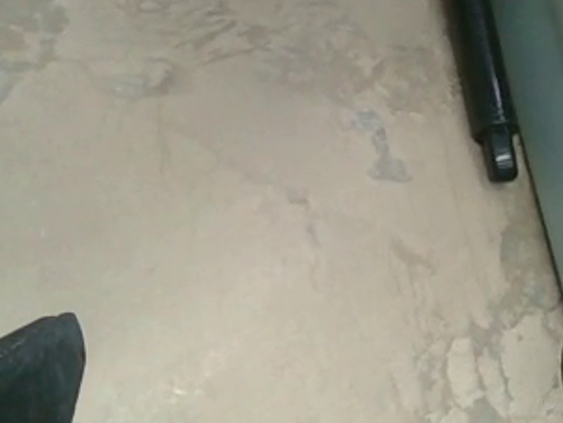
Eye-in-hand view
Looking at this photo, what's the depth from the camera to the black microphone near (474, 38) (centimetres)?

58.3 cm.

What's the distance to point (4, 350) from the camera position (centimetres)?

12.5 cm.

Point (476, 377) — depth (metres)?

0.486 m.

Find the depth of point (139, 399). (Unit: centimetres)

39.2 cm.

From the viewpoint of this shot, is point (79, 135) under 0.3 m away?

No.

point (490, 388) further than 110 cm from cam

No.

